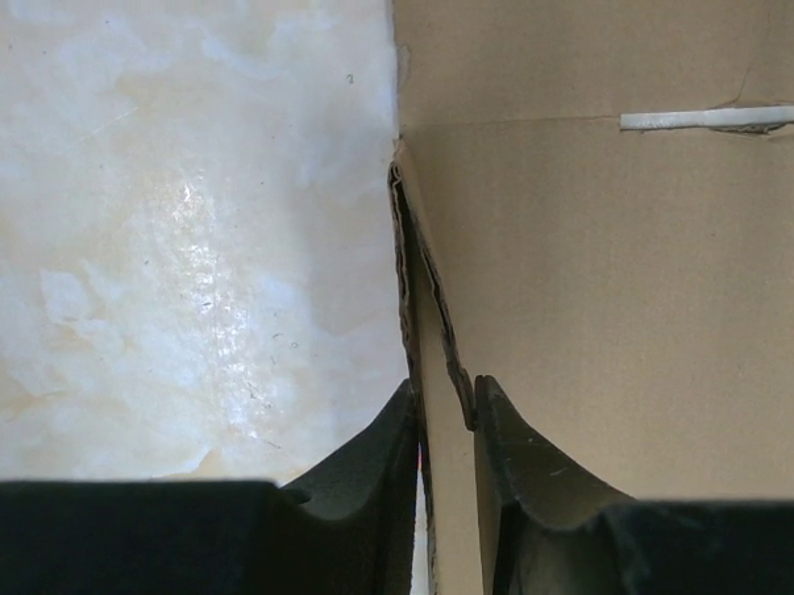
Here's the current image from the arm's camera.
Prompt: How far must the jaws travel forward to reach the level of the box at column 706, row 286?
Response: Approx. 3.8 centimeters.

Prompt: Does the box lie on the left-hand or right-hand side of the gripper?
Response: Right.

